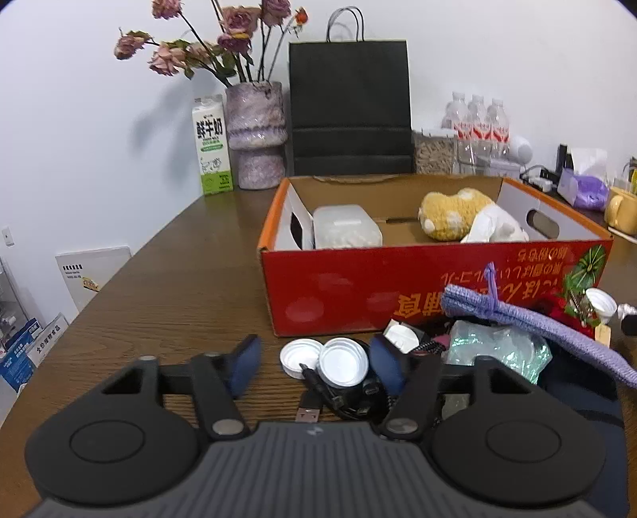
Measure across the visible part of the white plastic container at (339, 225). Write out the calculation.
Physical span ≈ 6.5 cm
Edges: (313, 227), (377, 225)
Span in pixels = √((377 - 313)² + (227 - 225)²) = 64 px
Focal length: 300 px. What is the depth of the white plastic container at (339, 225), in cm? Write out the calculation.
Distance from the camera = focal length × physical span / span in pixels = 300 × 6.5 / 64 = 30.5 cm
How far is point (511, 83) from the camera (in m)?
0.580
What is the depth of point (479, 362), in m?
0.088
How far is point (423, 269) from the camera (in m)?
0.186
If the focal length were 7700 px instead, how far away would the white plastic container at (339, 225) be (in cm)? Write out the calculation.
Distance from the camera = focal length × physical span / span in pixels = 7700 × 6.5 / 64 = 782.0 cm
